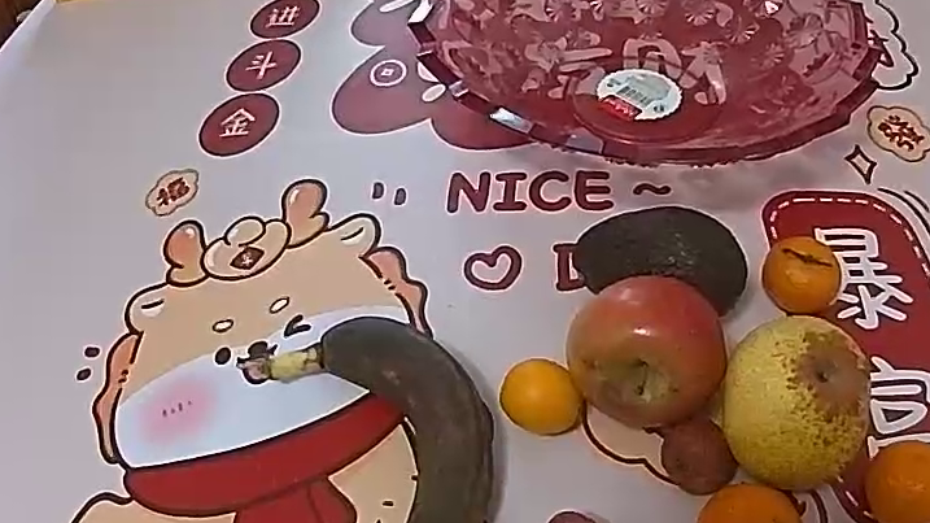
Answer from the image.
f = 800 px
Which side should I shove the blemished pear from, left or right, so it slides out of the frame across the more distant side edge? right
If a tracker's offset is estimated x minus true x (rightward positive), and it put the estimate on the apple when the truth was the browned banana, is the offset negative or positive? positive
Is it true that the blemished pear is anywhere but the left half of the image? yes
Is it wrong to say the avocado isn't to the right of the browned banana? yes
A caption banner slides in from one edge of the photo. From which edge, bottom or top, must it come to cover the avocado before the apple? top
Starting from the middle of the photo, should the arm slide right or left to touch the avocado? right
